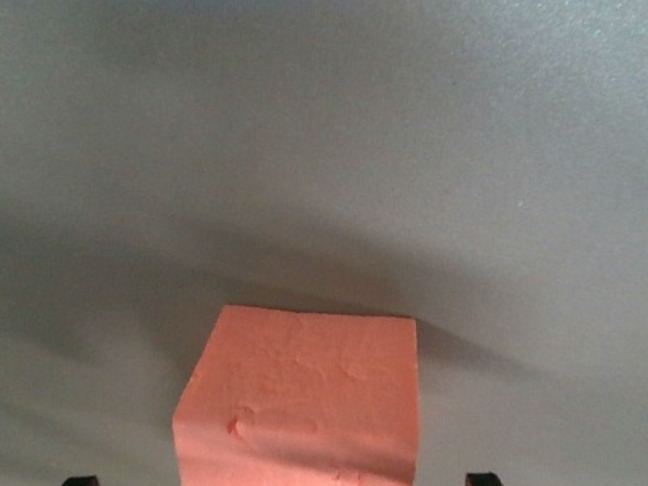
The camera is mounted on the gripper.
| the orange block at (303, 450) distance from viewpoint (cm) | 14.4 |
| point (349, 357) → the orange block at (303, 450) length (cm) | 3.5 |
| nearest to cam (point (29, 350)|point (234, 362)) | point (234, 362) |
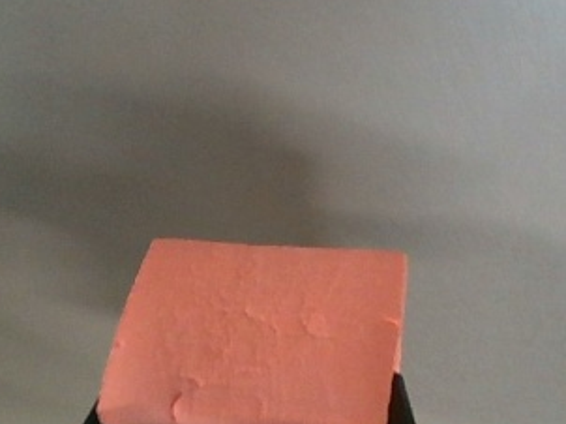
| the orange block at (255, 419) distance from viewpoint (cm) | 13.4 |
| the orange block at (255, 419) → point (417, 179) length (cm) | 10.4 |
| nearest to cam (point (246, 408)|point (417, 179)) | point (246, 408) |
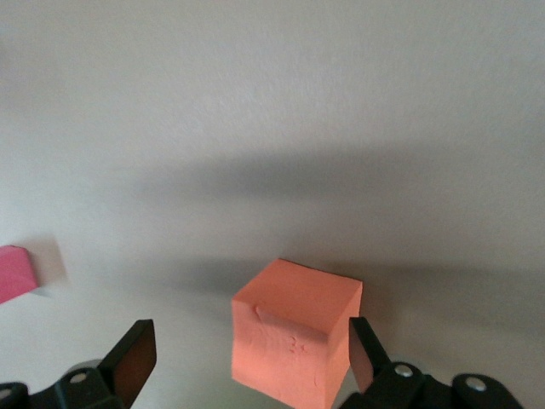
| point (301, 273) distance from viewpoint (cm) | 20.1 |
| the orange block at (294, 336) → the pinkish-red cube at (14, 273) length (cm) | 34.7 |
| nearest to cam (point (377, 161)|the pinkish-red cube at (14, 273)) | point (377, 161) |
